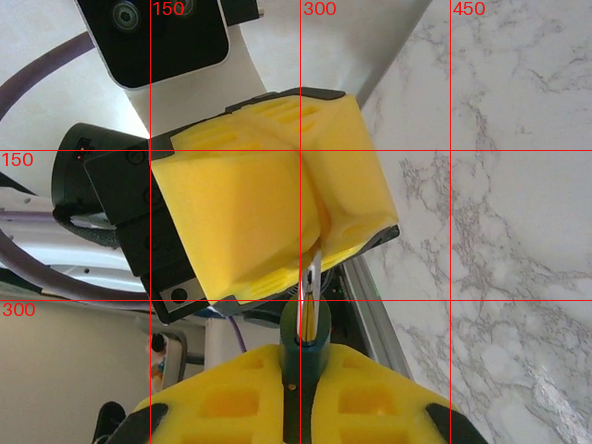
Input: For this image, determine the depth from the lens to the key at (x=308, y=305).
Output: roughly 0.073 m
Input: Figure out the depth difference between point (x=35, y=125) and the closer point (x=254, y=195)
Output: roughly 0.524 m
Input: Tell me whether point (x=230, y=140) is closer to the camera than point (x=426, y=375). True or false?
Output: true
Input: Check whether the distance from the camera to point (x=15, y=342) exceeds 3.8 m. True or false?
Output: false
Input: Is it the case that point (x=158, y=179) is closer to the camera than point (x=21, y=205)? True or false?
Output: true
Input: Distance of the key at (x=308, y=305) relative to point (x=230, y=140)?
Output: roughly 0.038 m
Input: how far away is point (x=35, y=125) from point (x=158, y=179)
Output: roughly 0.664 m
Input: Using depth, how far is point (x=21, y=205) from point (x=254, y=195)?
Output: roughly 0.331 m
